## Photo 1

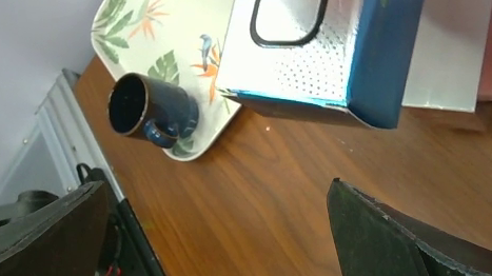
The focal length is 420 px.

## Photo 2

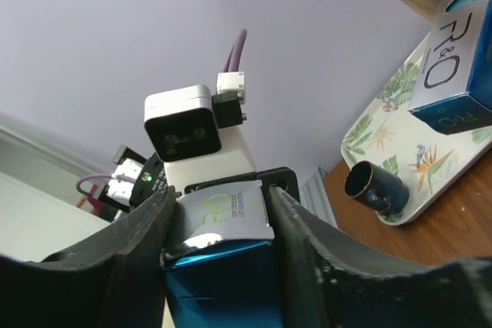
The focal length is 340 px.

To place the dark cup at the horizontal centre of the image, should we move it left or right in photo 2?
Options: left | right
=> left
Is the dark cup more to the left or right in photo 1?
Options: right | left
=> left
